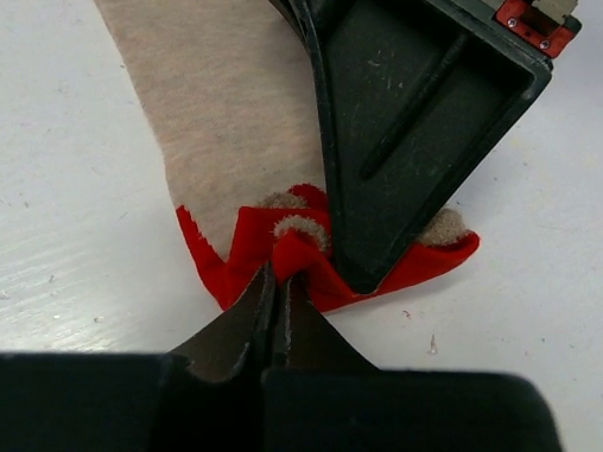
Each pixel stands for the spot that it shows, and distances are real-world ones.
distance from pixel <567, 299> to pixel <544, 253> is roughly 0.8 inches
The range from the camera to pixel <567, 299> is 7.6 inches.
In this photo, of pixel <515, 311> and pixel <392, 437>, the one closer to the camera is pixel <392, 437>.
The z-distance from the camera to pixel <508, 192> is 8.2 inches.
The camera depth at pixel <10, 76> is 6.8 inches.
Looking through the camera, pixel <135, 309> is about 6.0 inches away.
